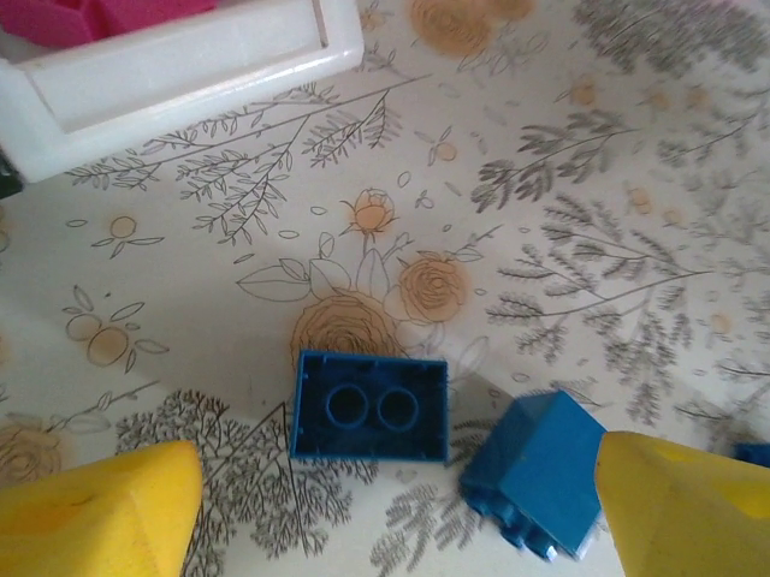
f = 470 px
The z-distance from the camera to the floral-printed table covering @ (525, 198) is 21 cm.
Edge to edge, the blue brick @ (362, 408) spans 3 cm.
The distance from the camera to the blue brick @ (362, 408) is 15 cm.
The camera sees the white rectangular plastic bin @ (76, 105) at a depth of 13 cm.
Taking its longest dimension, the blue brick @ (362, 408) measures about 5 cm.
